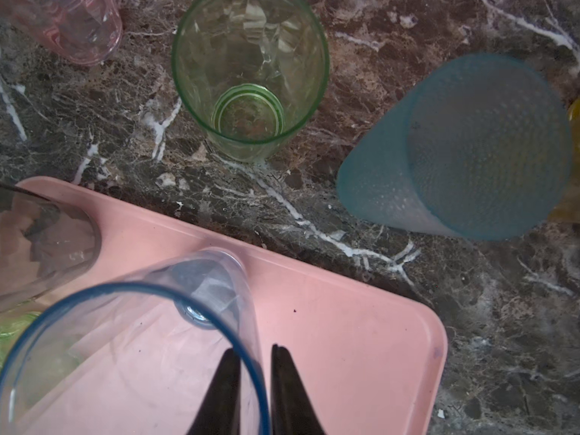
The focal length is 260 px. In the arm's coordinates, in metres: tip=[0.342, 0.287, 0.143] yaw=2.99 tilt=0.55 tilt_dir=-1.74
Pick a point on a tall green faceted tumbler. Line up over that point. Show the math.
Tall green faceted tumbler: pixel (230, 22)
Spot straight below the gripper: (250, 361)
Error right in the image ≈ -0.010 m
Error up in the image ≈ 0.159 m
Image right, in the arm's axes = (cos(yaw), sin(yaw)) = (cos(2.99), sin(2.99)) = (-0.989, 0.151)
Image up, in the arm's axes = (-sin(yaw), cos(yaw)) = (-0.151, -0.989)
Move = error right × image right + error up × image up = -0.010 × (-0.989, 0.151) + 0.159 × (-0.151, -0.989) = (-0.014, -0.159) m
Target = tip + move = (0.342, 0.287) + (-0.014, -0.159) = (0.328, 0.128) m
Length of the move = √((-0.014)² + (-0.159)²) = 0.160 m
Lined up before the move (within 0.02 m)? 0.160 ≥ 0.02, so no
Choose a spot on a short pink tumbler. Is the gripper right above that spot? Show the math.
Short pink tumbler: pixel (66, 13)
Spot straight below the gripper: (250, 361)
Error right in the image ≈ -0.121 m
Error up in the image ≈ 0.182 m
Image right, in the arm's axes = (cos(yaw), sin(yaw)) = (cos(2.99), sin(2.99)) = (-0.989, 0.151)
Image up, in the arm's axes = (-sin(yaw), cos(yaw)) = (-0.151, -0.989)
Move = error right × image right + error up × image up = -0.121 × (-0.989, 0.151) + 0.182 × (-0.151, -0.989) = (0.092, -0.198) m
Target = tip + move = (0.342, 0.287) + (0.092, -0.198) = (0.434, 0.089) m
Length of the move = √(0.092² + (-0.198)²) = 0.218 m
Lined up (within 0.02 m)? 0.218 ≥ 0.02, so no
